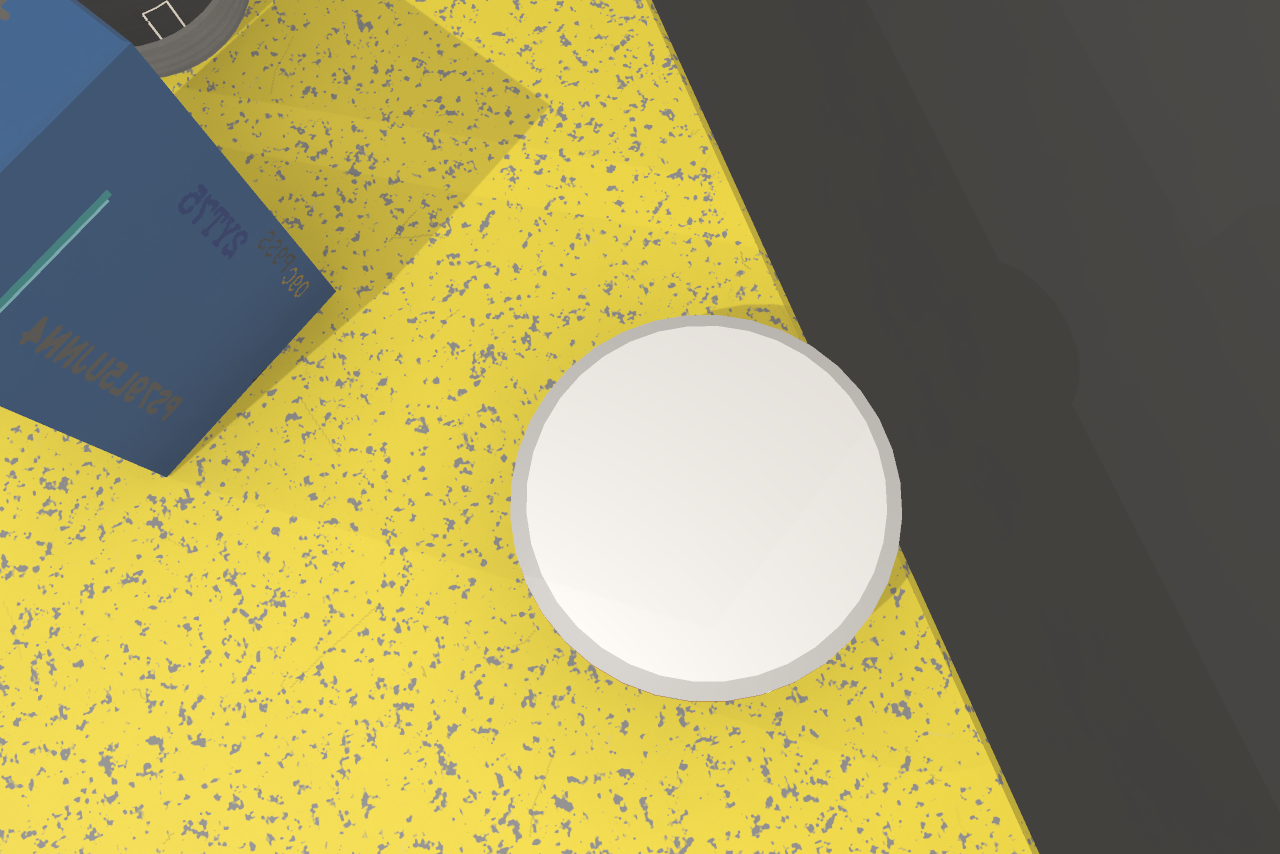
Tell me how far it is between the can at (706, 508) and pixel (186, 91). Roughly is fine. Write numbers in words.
Nineteen centimetres.
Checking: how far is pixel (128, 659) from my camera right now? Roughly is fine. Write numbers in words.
Twenty-six centimetres.
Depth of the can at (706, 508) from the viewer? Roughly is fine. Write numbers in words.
Twenty-three centimetres.
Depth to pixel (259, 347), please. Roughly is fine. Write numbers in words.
Twenty-seven centimetres.
